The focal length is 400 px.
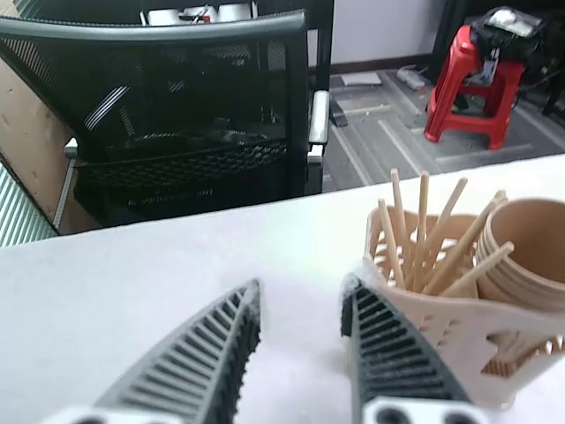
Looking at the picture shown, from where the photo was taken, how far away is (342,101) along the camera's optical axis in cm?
184.1

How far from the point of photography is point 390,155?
5.225 ft

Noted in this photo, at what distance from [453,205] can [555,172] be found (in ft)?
0.986

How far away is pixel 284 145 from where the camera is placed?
691 millimetres

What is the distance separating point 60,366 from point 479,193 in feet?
1.501

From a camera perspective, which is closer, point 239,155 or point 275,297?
point 275,297

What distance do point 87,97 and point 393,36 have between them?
1.768 m

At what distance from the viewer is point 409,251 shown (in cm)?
29.4

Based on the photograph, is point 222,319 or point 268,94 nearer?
point 222,319

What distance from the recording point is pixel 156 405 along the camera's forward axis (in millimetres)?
80

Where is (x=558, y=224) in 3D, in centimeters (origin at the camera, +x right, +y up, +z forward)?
(17.7, -1.1, 25.0)

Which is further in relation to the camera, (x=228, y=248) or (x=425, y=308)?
(x=228, y=248)

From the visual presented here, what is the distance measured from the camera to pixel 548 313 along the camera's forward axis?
0.226 meters

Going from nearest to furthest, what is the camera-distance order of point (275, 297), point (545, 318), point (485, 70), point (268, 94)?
point (545, 318)
point (275, 297)
point (268, 94)
point (485, 70)

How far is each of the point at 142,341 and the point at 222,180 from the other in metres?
0.424

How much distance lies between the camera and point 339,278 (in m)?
0.388

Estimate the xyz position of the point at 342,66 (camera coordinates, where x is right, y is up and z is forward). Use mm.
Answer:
(354, 718, 2052)

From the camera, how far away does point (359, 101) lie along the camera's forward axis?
1.845m

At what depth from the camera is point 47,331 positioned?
361 millimetres

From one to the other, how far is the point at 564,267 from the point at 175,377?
261mm

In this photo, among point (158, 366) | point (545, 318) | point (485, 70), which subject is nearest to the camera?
point (158, 366)

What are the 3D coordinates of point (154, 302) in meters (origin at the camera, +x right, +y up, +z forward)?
(-0.111, -0.089, 0.377)

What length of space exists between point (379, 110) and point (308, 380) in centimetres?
163.7
